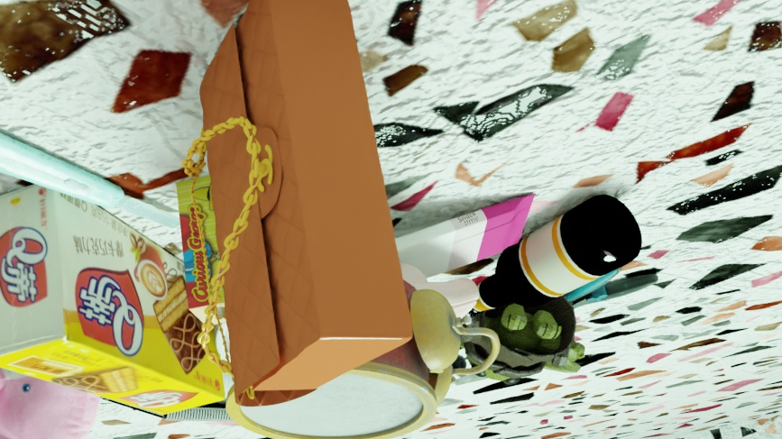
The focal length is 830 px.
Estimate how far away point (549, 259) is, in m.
0.683
